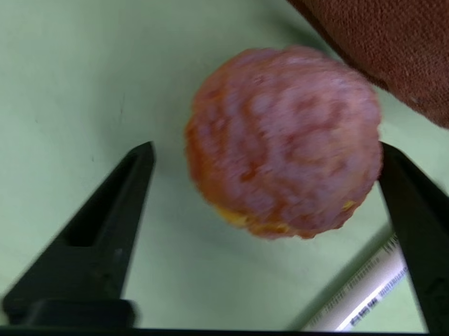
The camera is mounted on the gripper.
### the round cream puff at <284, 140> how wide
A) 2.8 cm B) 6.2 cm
B) 6.2 cm

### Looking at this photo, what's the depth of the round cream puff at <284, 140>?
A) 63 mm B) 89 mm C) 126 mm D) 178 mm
B) 89 mm

